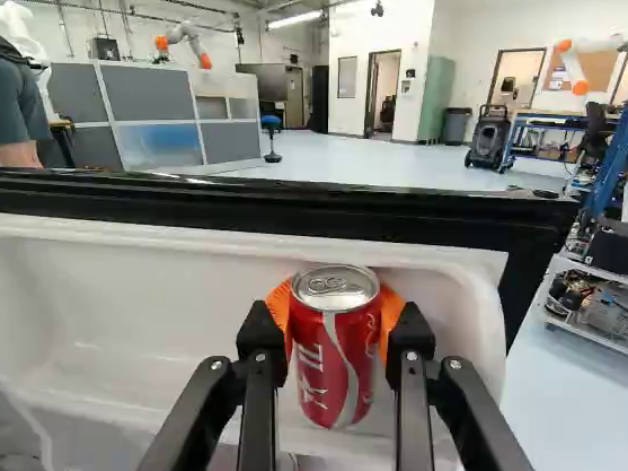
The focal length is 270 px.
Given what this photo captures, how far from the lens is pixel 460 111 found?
643.0cm

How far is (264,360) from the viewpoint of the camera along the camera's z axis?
122mm

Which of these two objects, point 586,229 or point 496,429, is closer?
point 496,429

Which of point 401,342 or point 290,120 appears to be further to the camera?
point 290,120

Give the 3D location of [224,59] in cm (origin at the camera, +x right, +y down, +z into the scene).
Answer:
(-240.5, -479.2, 772.0)

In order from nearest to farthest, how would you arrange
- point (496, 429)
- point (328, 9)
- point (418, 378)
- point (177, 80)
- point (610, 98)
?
point (496, 429) < point (418, 378) < point (177, 80) < point (610, 98) < point (328, 9)

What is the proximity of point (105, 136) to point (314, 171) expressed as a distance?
2.31 metres

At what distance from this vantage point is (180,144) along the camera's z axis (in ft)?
11.09

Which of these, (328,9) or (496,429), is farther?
(328,9)

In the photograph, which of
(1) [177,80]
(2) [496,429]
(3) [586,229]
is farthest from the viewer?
(1) [177,80]

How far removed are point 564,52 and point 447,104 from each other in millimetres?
3466

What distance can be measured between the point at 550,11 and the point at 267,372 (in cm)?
803.9

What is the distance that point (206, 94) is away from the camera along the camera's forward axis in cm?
342.2

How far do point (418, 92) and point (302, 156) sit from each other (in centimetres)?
351.1

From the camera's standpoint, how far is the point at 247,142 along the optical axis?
3978mm

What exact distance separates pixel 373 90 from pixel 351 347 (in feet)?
26.10

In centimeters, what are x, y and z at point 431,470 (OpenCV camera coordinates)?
(3.6, 7.3, 7.8)

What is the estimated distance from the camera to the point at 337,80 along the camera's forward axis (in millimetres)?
7480

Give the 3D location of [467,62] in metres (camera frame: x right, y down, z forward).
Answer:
(3.601, -4.060, 6.121)

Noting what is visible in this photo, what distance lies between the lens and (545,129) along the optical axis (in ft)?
11.81

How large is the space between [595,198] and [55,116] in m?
4.01

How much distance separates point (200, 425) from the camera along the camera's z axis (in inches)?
3.96

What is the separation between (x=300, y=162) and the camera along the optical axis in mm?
4493
